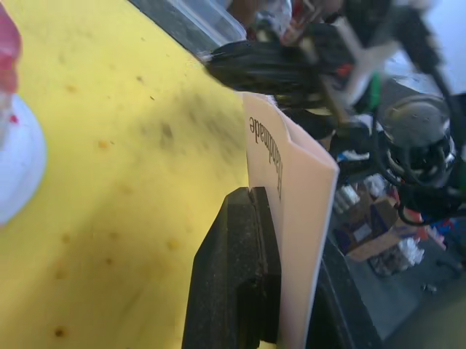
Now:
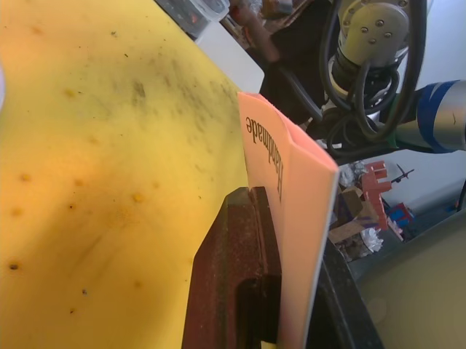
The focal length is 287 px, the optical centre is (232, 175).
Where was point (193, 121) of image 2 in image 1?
[220, 155]
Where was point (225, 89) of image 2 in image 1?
hidden
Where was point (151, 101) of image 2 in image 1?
[178, 141]
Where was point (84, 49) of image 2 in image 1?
[114, 99]
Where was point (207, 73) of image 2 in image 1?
[229, 103]
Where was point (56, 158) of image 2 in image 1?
[93, 213]
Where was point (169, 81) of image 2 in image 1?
[194, 118]
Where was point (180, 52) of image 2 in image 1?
[202, 86]
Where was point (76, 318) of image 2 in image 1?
out of view
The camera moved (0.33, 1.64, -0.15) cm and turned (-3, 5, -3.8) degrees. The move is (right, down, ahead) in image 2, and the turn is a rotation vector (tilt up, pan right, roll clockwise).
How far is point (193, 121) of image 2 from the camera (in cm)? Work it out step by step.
In image 1: (220, 155)
Lens distortion: small
With the camera's turn undone = (220, 155) rotated by (3, -5, 3.8) degrees = (197, 138)
Shift in y = 138 − 121 = 17 px
Pixels from centre = 138 − 175 = -37 px
Depth = (focal length × move down − pixels from centre × move ahead) / shift = (287 × 1.64 − (-37) × (-0.15)) / 17 = (470.68 − 5.55) / 17 = 465.13 / 17 = 27.4 cm
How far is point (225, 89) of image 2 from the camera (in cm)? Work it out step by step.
In image 1: hidden, so can't triangulate
Estimated depth ≈ 36.3 cm
